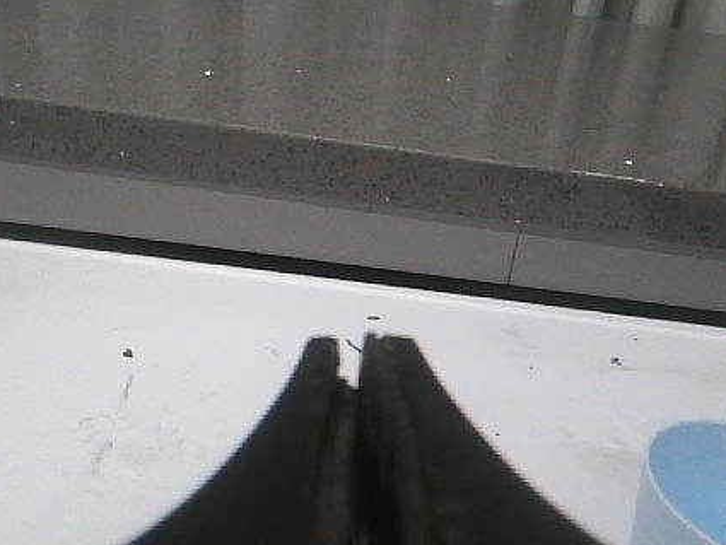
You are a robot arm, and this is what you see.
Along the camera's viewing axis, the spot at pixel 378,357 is 11.8 centimeters out.
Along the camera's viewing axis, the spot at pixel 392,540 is 8.4 centimeters out.
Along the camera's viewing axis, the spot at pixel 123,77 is 58.1 centimeters out.
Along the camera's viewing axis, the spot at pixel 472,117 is 60.3 centimeters out.
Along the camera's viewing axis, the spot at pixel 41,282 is 51.2 centimeters out.
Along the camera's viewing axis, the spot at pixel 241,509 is 7.7 centimeters out.
